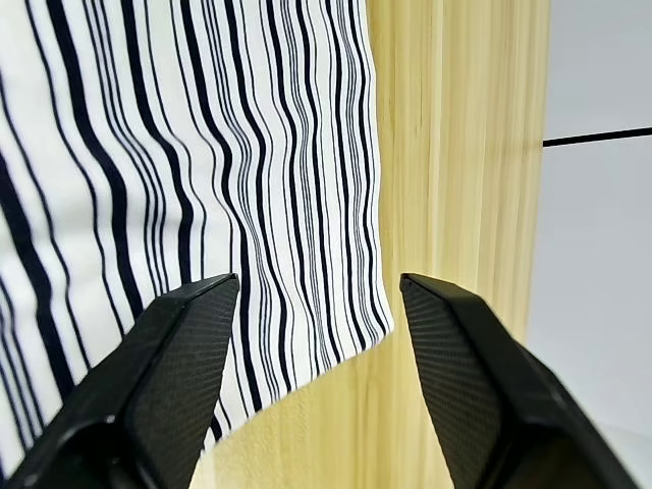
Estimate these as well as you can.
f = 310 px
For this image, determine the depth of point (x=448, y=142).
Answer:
26.6cm
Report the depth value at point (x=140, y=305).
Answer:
9.3cm
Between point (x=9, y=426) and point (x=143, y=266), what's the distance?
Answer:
4.8cm
